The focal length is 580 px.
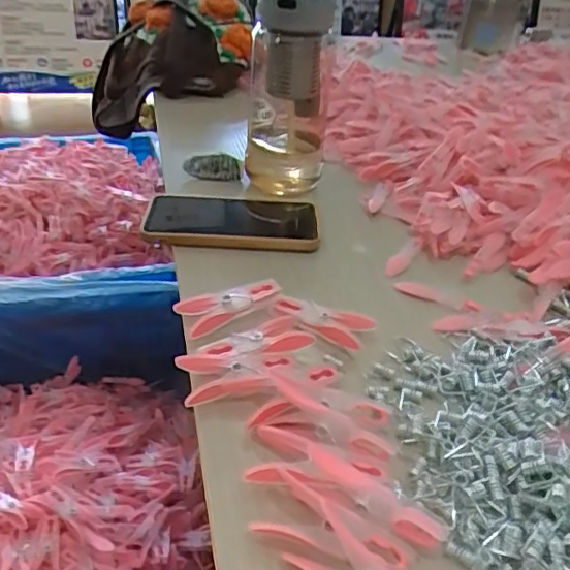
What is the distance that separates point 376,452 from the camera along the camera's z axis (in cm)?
33.1

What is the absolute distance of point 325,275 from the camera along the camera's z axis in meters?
0.52

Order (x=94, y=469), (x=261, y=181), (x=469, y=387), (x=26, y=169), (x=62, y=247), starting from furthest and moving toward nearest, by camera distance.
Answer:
(x=26, y=169)
(x=62, y=247)
(x=94, y=469)
(x=261, y=181)
(x=469, y=387)

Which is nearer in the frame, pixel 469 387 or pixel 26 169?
pixel 469 387

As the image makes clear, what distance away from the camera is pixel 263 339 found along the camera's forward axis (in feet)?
1.29

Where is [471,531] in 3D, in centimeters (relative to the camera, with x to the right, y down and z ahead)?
(9.6, 12.6, 29.7)

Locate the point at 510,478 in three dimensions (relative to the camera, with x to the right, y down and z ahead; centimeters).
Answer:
(12.4, 10.6, 31.7)

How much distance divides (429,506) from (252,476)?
0.313 ft

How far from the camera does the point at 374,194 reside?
59.0 cm

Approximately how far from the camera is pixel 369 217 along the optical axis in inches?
22.30

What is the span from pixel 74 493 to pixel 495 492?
1.857 feet

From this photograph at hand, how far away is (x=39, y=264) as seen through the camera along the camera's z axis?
1074 mm

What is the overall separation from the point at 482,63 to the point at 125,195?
0.76 meters

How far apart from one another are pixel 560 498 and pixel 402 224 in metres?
0.30

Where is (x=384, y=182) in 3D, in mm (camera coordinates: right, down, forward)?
(105, -108, 607)

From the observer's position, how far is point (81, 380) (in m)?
1.04

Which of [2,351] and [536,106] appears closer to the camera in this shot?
[536,106]

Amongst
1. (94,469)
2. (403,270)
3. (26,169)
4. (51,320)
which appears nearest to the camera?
(403,270)

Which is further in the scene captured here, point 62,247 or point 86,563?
point 62,247

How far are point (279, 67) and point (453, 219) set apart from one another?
0.22 metres

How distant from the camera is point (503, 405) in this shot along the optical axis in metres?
0.36

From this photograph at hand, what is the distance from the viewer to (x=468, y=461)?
325 mm

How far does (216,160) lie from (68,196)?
646 millimetres
